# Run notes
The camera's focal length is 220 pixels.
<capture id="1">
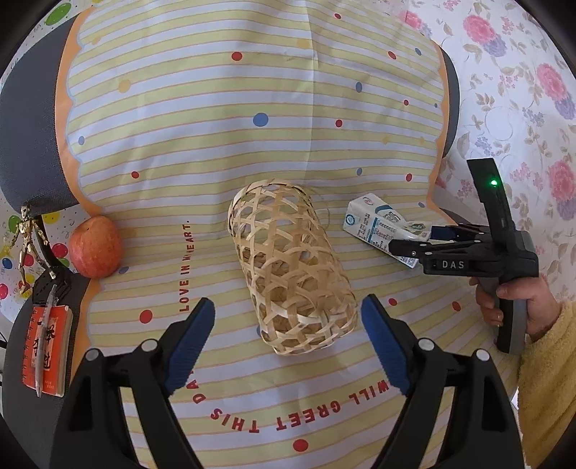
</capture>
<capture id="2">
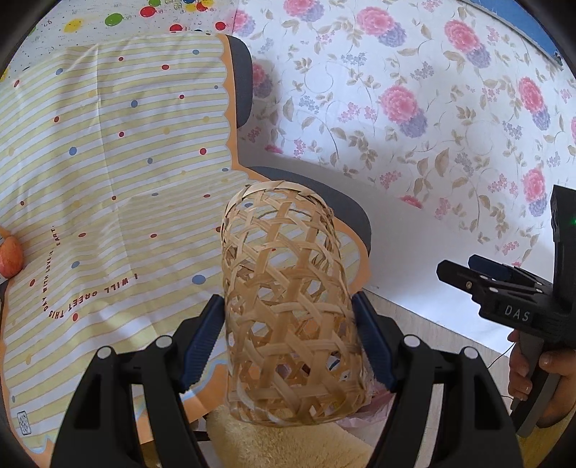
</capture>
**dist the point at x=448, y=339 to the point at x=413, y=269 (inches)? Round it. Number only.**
15

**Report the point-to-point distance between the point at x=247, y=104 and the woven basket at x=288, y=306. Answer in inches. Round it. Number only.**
20

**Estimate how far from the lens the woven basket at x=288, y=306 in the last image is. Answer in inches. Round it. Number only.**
4

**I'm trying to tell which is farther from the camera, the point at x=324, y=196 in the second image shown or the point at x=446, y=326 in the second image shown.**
point at x=446, y=326 in the second image shown

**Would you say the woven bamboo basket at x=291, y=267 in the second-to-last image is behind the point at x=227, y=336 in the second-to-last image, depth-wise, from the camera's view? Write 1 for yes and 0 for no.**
0

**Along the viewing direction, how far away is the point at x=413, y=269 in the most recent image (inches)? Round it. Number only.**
28

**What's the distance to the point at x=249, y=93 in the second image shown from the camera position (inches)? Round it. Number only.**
17

